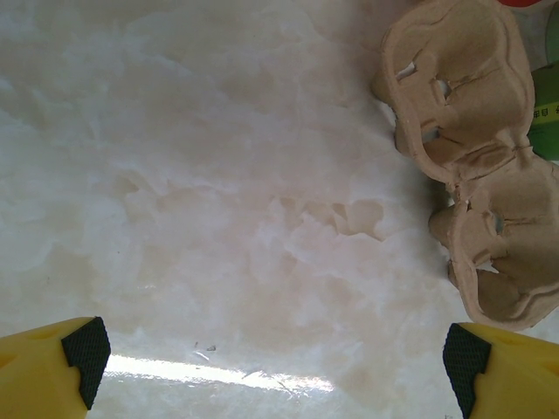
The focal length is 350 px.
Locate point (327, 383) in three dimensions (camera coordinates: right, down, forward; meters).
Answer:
(0.037, 0.117, 0.234)

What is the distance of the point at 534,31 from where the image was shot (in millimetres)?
273

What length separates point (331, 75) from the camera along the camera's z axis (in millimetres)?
226

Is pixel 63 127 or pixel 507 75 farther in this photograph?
pixel 507 75

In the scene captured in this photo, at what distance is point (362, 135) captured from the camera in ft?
0.768

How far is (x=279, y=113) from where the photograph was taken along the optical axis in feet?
0.712

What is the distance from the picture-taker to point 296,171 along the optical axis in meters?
0.222

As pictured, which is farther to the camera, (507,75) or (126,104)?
(507,75)

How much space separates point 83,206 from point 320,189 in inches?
5.56

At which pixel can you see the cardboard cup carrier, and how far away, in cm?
[472,175], 20.8 cm

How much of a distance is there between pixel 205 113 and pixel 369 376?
210 mm

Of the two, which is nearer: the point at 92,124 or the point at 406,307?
the point at 92,124

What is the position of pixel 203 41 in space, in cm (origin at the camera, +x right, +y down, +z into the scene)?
(-4.1, -10.1, 20.2)

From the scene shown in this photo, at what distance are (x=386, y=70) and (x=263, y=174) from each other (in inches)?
3.60

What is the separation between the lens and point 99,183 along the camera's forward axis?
19.0cm

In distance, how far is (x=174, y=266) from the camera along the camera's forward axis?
0.203 m

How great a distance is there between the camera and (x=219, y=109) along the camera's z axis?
207mm

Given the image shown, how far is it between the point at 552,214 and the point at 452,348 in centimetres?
20.0
